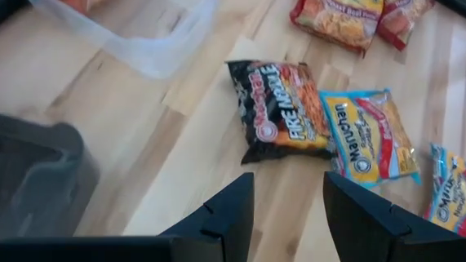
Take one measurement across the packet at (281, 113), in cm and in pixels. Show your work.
Real size ≈ 11.4 cm
Opposite edges: (274, 63), (288, 154)
Apparent size = √((288 - 274)² + (154 - 63)²) = 92 px
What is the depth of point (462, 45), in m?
0.53
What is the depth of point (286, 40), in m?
0.40
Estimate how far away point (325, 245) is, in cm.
30.9
